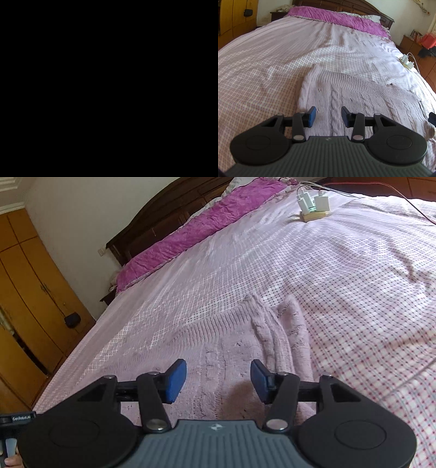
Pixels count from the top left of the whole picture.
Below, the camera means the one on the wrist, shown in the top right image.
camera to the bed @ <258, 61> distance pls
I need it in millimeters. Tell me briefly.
In this image, the depth of the bed @ <258, 61> is roughly 277mm.

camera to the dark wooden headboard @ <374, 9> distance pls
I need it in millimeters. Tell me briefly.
In this image, the depth of the dark wooden headboard @ <374, 9> is roughly 1494mm.

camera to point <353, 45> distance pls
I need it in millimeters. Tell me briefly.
In this image, the depth of point <353, 45> is roughly 609mm.

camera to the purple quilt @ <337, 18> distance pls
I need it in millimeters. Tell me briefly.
In this image, the depth of the purple quilt @ <337, 18> is roughly 1203mm.

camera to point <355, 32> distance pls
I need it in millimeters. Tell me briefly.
In this image, the depth of point <355, 32> is roughly 1052mm.

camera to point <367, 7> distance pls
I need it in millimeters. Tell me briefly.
In this image, the depth of point <367, 7> is roughly 1477mm.

